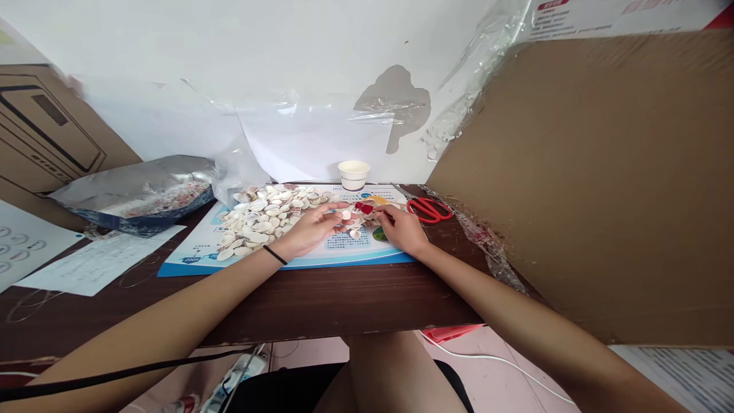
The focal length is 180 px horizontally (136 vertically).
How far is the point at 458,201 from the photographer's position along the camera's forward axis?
0.42 metres

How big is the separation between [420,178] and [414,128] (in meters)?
0.17

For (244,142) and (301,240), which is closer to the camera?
(301,240)

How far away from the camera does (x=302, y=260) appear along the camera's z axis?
0.28 m

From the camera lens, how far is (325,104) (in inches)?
13.07

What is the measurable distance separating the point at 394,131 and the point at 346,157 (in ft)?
0.41

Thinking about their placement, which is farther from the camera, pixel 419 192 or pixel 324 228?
pixel 419 192

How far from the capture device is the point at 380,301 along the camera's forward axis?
254 millimetres

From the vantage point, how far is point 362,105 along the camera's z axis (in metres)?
0.34

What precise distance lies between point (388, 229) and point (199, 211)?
38.3cm

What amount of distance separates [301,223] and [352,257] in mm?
108

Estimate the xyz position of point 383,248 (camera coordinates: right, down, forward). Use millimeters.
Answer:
(34, 94, 319)

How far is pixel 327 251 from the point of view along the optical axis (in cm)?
30.5

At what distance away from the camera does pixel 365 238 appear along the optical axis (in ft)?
1.11

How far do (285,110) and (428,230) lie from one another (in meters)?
0.40

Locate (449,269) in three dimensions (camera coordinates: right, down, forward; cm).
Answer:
(11.9, 11.5, 25.6)

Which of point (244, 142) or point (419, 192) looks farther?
point (419, 192)

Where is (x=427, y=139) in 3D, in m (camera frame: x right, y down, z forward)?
(0.138, -0.198, 0.402)

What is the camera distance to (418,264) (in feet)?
1.00

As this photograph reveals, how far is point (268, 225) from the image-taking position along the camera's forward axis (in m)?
0.34

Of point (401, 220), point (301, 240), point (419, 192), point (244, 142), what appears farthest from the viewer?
point (419, 192)

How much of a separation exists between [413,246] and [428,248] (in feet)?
0.07

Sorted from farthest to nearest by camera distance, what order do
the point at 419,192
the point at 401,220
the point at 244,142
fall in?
the point at 419,192 > the point at 244,142 > the point at 401,220
